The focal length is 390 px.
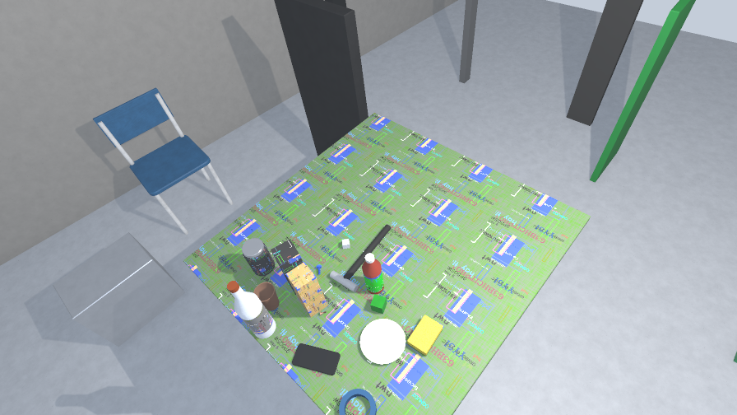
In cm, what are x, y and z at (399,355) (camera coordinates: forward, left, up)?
(121.4, -9.6, -45.8)

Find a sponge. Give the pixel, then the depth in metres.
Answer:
[424, 335], 1.229 metres

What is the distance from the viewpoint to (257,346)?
226.3cm

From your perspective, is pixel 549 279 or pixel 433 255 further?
pixel 549 279

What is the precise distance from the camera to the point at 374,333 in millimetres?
1279

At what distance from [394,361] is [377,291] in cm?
23.9

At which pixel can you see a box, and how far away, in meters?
(307, 289), 1.221 meters

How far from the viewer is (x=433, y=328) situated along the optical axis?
1241 mm

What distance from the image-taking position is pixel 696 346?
6.610 ft

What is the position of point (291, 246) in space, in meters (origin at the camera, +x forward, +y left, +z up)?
(1.286, 0.253, -0.128)

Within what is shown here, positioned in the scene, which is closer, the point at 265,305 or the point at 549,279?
the point at 265,305

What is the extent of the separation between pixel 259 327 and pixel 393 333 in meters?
0.430

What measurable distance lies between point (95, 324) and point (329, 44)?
1982 millimetres

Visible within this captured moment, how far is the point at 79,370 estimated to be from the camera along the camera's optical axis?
228.2 centimetres

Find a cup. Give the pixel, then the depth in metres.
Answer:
(265,293), 1.373 metres

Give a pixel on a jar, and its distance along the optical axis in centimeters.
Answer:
(258,257), 137.4 centimeters

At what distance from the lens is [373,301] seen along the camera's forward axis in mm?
1308

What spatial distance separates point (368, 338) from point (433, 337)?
0.206 metres

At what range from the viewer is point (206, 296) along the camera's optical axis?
251.1cm

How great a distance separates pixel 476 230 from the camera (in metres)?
1.494

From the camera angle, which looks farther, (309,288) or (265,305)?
(265,305)
